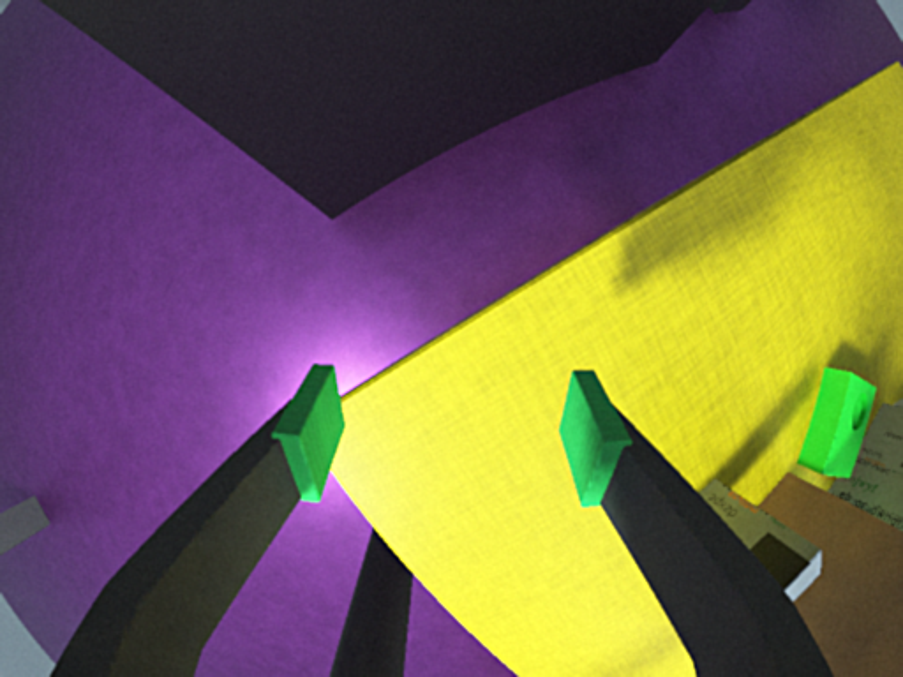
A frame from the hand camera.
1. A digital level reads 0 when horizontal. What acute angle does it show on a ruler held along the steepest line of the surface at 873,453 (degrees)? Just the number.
90
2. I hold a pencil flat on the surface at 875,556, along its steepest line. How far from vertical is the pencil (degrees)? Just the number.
0
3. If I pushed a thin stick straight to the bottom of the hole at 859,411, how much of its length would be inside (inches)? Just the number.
0.2
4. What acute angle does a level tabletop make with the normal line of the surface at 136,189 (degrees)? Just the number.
90
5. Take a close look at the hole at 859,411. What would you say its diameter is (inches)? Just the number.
1.1
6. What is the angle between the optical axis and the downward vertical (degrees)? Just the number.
5
